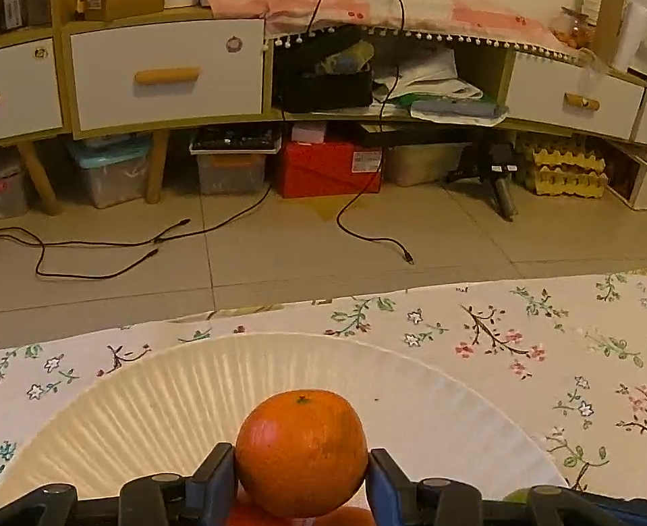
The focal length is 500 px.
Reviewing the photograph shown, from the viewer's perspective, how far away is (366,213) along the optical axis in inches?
42.40

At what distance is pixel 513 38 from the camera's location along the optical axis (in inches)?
39.14

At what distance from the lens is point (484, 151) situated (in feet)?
3.741

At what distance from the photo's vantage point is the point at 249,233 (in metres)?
0.985

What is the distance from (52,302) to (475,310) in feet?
2.411

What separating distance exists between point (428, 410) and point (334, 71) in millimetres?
874

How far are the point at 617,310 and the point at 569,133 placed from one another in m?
1.030

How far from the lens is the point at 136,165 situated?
1.000 meters

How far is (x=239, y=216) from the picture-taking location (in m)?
1.030

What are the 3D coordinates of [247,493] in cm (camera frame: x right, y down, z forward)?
(-2.2, 6.7, 13.6)

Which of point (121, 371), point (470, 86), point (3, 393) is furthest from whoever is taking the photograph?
point (470, 86)

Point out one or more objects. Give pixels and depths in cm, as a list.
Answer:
- plate [181,381]: 18.5 cm
- orange [301,453]: 12.7 cm
- worktop [620,354]: 27.6 cm

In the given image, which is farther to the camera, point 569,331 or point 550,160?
point 550,160

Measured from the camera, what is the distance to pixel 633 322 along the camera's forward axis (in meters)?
0.304

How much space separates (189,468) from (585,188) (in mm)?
1402

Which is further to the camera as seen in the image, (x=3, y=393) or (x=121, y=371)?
(x=3, y=393)

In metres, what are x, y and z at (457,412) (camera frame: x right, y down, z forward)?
(0.054, 0.059, 0.190)

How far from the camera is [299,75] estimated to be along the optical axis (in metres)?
0.945
